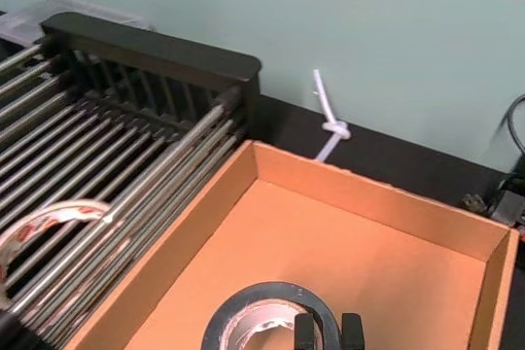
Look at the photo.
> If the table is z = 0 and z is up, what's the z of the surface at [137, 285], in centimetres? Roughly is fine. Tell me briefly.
Relative to the table, the height of the surface at [137, 285] is 3 cm.
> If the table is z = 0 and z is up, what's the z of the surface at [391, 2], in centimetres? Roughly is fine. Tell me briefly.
Relative to the table, the height of the surface at [391, 2] is 11 cm.
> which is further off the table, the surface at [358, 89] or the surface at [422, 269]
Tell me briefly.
Of the surface at [358, 89] and the surface at [422, 269], the surface at [358, 89] is higher.
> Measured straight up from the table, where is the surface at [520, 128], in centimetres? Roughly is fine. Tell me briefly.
The surface at [520, 128] is 4 cm above the table.
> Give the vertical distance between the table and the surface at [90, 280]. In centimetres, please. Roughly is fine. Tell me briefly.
The surface at [90, 280] is 6 cm above the table.
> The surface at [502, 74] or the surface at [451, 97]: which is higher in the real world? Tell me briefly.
Of the surface at [502, 74] and the surface at [451, 97], the surface at [502, 74] is higher.
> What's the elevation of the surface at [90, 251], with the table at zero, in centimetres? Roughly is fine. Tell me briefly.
The surface at [90, 251] is 7 cm above the table.
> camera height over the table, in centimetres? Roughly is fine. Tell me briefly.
The camera is 24 cm above the table.
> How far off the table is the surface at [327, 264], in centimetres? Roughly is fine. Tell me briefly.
Relative to the table, the height of the surface at [327, 264] is 0 cm.
